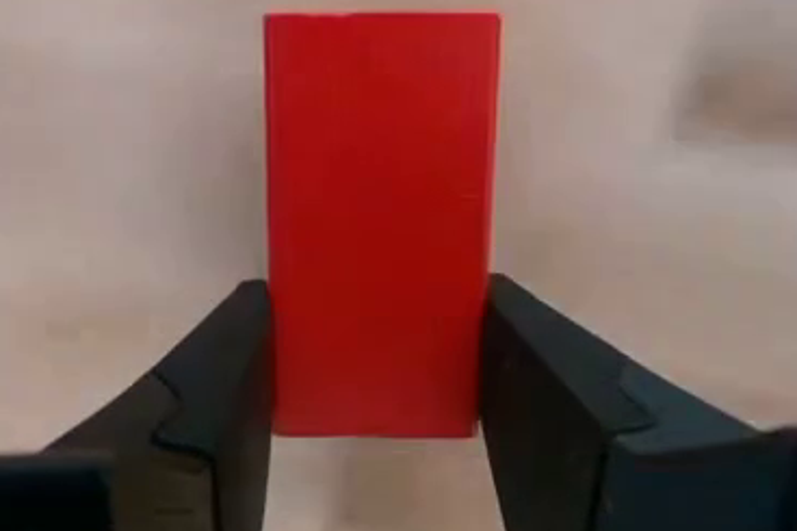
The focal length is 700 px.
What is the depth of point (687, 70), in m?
0.113
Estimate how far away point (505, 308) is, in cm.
9.3
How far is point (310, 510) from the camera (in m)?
0.142
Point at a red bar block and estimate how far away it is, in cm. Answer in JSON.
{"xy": [382, 79], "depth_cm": 9.0}
